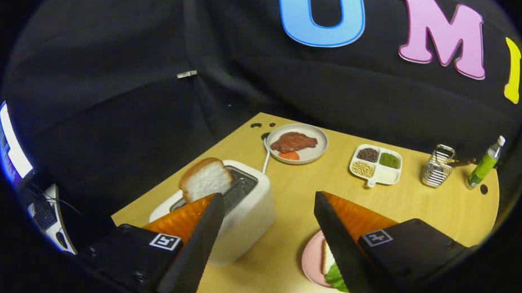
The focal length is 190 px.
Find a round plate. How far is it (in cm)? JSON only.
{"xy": [316, 152], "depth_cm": 58.6}
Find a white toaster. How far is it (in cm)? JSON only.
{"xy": [249, 219], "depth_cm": 25.1}
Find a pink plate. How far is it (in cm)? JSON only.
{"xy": [312, 257], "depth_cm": 25.7}
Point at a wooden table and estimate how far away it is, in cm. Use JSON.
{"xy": [300, 183], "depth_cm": 47.9}
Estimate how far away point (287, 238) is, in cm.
32.4
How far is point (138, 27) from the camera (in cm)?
54.1
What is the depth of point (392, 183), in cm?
41.3
